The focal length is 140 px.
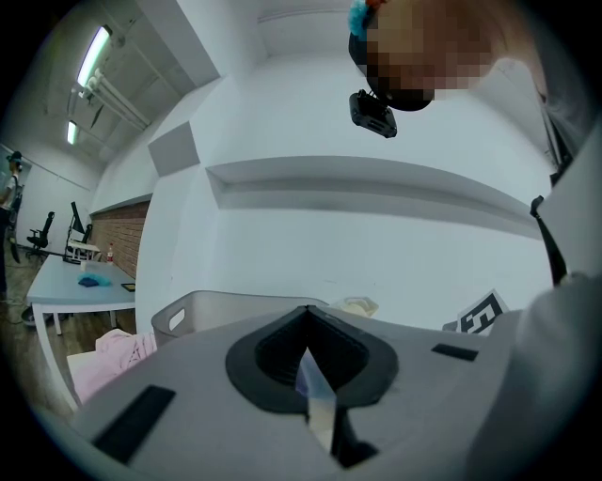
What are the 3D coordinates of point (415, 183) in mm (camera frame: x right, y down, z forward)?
(496, -245, 509)

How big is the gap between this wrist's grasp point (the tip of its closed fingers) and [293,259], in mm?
454

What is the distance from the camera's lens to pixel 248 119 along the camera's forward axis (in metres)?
0.560

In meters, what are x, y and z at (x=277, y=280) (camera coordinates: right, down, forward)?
(-0.101, 0.169, 0.552)

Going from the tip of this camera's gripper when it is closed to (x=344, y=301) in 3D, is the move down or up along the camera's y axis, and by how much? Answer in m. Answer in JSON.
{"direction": "down", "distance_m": 0.183}

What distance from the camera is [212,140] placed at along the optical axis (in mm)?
535

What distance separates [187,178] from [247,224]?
0.356 metres

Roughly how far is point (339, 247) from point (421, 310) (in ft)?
1.440

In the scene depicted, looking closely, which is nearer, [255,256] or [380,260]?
[380,260]

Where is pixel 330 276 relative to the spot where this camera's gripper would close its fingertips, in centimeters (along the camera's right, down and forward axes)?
(9.7, 9.2, 41.6)

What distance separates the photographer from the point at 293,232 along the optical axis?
58.1 cm

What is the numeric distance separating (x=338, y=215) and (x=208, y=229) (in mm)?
597

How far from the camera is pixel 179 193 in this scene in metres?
0.495

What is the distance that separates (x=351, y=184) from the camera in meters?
0.584

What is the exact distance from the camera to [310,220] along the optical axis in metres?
0.580

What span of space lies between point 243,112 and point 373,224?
0.884 meters

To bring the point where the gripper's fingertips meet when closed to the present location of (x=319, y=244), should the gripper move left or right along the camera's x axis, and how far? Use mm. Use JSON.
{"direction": "right", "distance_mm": 56}

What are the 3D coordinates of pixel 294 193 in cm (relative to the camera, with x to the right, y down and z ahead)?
(-3.7, -20.5, 61.5)

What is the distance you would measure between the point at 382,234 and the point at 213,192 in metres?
0.791

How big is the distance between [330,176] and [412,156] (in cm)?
33.6

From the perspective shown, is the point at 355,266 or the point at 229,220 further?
the point at 229,220

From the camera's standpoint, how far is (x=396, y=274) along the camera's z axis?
0.486 metres

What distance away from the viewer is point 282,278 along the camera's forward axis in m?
0.551

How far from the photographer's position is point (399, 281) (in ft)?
1.572

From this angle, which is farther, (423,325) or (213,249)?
(213,249)
